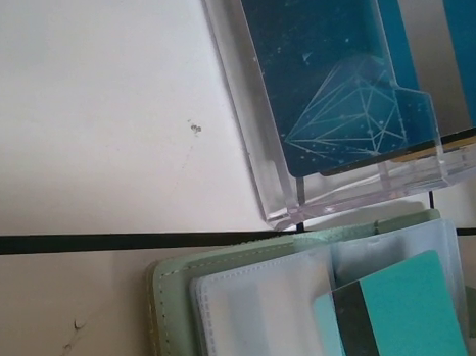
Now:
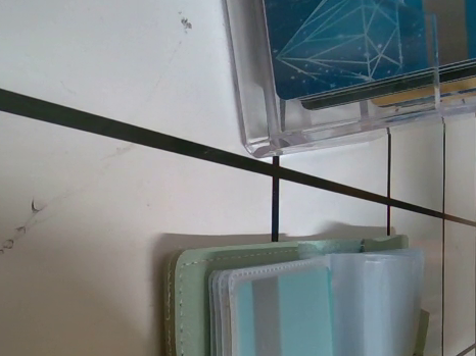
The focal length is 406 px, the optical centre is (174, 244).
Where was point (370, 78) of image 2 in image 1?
[376, 152]
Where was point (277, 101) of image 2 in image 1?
[291, 179]
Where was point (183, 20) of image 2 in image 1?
[192, 126]
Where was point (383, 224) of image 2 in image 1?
hidden
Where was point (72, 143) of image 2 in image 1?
[103, 263]
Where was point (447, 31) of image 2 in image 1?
[446, 104]
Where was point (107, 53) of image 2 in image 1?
[127, 178]
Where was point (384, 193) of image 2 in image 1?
hidden
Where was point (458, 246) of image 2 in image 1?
out of view
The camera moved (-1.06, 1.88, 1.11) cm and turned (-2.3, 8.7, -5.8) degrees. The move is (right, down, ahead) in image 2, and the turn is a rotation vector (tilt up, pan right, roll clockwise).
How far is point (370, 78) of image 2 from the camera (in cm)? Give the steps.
Same point in image 1: (376, 152)
Lens distortion: small
With the camera's turn undone = (376, 152) rotated by (2.3, -8.7, 5.8) degrees = (314, 158)
Disparity in y = 158 - 78 = 80 px
Pixels from centre = 158 - 244 = -86 px
Depth = (focal length * move down - pixels from centre * move ahead) / disparity = (406 * 1.88 - (-86) * 1.11) / 80 = (763.28 - (-95.46)) / 80 = 858.74 / 80 = 10.7 cm
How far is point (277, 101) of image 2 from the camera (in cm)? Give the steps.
Same point in image 1: (291, 179)
Lens distortion: small
With the camera's turn undone = (291, 179) rotated by (2.3, -8.7, 5.8) degrees = (234, 173)
Disparity in y = 173 - 101 = 72 px
Pixels from centre = 173 - 244 = -71 px
Depth = (focal length * move down - pixels from centre * move ahead) / disparity = (406 * 1.88 - (-71) * 1.11) / 72 = (763.28 - (-78.81)) / 72 = 842.09 / 72 = 11.7 cm
